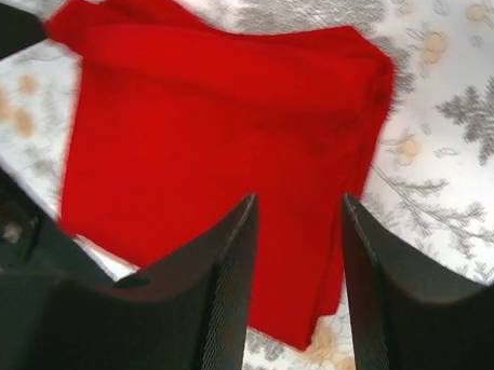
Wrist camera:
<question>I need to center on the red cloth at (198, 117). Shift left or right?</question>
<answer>My answer: left.</answer>
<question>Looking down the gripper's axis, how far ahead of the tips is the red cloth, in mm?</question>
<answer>Approx. 106 mm.</answer>
